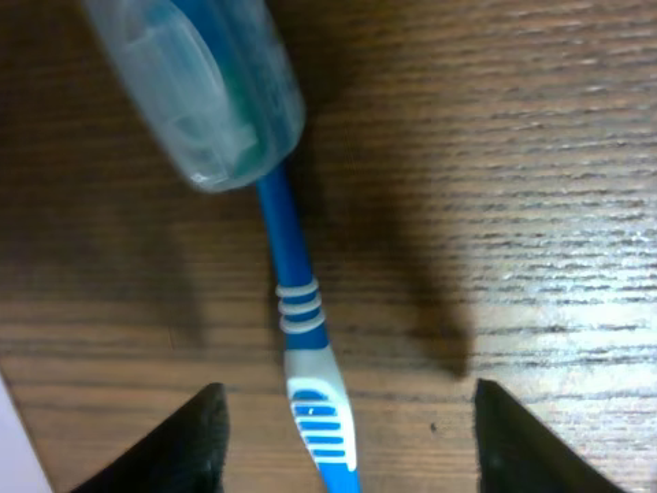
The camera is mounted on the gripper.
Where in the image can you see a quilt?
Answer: not in frame
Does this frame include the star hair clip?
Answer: nope
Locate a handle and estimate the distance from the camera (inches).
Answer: (351, 452), 4.0 inches
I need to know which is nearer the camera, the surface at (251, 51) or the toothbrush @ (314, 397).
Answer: surface at (251, 51)
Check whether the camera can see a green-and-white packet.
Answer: nope
